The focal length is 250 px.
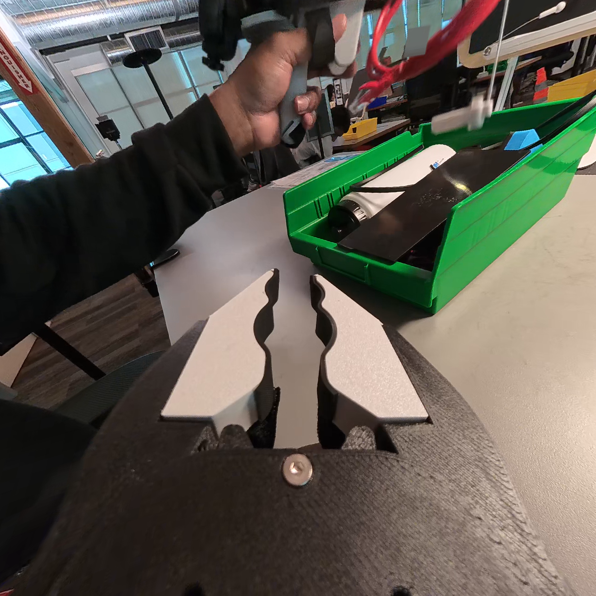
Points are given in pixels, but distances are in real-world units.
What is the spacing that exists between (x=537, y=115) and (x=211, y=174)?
1.268ft

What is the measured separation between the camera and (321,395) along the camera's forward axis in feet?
0.25

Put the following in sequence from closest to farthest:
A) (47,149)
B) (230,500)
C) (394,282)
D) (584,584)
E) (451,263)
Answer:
(230,500) < (584,584) < (451,263) < (394,282) < (47,149)

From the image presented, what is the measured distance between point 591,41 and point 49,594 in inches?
264.63

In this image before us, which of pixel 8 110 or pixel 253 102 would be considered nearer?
pixel 253 102

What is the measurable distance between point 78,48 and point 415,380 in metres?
6.83

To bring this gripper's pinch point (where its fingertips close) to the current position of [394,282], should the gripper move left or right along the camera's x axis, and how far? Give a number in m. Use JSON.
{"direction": "right", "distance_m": 0.086}

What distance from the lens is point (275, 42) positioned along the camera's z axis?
0.23 meters

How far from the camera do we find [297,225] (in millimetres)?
335

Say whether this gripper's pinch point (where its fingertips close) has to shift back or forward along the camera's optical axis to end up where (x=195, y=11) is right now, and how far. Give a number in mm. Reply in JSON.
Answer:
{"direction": "forward", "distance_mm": 3852}

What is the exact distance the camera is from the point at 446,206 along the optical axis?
23.5 cm

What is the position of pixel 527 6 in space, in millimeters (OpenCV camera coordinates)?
(360, -457, 392)

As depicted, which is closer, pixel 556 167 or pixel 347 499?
pixel 347 499

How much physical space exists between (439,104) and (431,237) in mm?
4051

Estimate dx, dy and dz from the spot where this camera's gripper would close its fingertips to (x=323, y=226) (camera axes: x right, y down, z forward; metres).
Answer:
(0.039, -0.087, 0.200)

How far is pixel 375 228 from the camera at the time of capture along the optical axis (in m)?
0.26

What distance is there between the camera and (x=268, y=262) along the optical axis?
0.41 meters

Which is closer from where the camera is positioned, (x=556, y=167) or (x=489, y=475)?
(x=489, y=475)

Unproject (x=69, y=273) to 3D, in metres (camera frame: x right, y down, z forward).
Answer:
(-0.260, -0.028, 0.285)

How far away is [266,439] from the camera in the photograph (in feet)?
0.59

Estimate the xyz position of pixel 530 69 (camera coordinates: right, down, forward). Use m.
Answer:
(3.071, -3.025, 3.305)

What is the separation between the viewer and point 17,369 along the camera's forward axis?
2.09 meters

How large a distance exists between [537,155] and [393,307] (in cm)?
16.0

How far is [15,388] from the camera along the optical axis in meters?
1.89

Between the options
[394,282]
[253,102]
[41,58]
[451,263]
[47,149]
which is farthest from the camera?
[47,149]

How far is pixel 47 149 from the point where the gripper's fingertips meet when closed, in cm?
651.6

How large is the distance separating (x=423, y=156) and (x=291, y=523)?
42.7 centimetres
